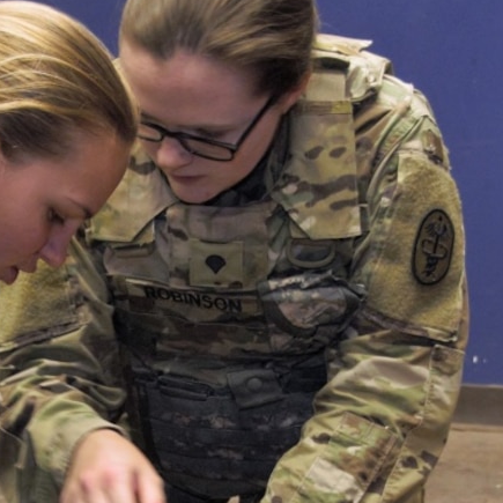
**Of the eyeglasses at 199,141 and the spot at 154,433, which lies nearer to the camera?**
The eyeglasses at 199,141, I think.

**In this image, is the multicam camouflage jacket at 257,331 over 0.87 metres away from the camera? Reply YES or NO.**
YES

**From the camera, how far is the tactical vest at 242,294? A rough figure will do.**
Around 2.1 metres.

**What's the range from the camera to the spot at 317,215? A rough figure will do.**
2.0 metres.

